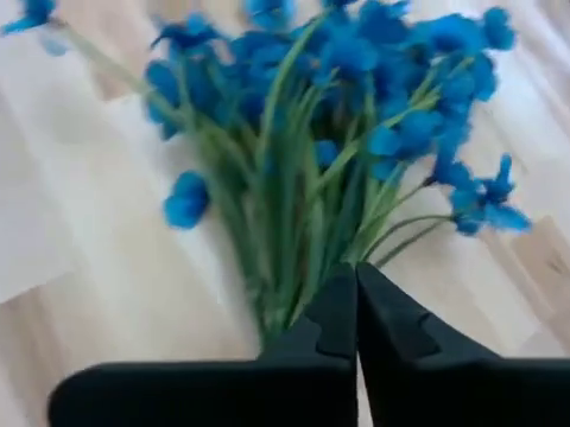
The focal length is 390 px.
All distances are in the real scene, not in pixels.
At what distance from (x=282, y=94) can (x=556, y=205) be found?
8.36 inches

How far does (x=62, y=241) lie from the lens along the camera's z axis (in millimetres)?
193

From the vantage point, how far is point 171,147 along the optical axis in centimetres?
21.8

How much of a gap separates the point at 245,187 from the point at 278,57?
64mm

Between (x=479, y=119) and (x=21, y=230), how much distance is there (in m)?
0.285

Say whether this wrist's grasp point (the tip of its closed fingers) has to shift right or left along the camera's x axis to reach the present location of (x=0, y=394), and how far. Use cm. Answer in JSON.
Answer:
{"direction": "left", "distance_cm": 4.6}

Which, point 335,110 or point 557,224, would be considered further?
point 557,224

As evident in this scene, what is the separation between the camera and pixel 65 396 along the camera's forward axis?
36 mm

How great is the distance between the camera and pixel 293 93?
0.599 feet

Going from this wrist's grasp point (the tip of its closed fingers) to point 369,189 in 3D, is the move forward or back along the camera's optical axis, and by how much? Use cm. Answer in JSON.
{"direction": "forward", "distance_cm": 7.1}

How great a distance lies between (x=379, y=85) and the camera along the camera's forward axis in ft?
0.591

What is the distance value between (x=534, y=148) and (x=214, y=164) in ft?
0.763

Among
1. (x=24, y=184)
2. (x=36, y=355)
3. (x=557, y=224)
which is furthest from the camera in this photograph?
(x=557, y=224)

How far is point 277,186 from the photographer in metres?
0.176

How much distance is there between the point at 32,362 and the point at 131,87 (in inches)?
5.80

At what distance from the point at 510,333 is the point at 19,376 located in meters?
0.252

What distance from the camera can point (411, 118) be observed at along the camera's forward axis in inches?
6.88

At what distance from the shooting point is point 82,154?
8.18 inches

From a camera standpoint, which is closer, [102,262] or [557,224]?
[102,262]

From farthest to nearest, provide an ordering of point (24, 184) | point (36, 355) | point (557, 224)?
point (557, 224), point (24, 184), point (36, 355)

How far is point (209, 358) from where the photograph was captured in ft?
0.634

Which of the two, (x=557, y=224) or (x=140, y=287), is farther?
(x=557, y=224)

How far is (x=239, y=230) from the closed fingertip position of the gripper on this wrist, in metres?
0.089

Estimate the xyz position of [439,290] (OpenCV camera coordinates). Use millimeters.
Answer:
(91, 45, 218)

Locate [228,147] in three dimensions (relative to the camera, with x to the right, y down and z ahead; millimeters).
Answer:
(-26, -31, 183)

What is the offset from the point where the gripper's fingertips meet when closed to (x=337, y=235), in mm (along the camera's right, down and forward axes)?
(4, -9, 67)

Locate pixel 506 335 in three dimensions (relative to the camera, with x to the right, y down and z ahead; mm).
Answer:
(132, 73, 217)
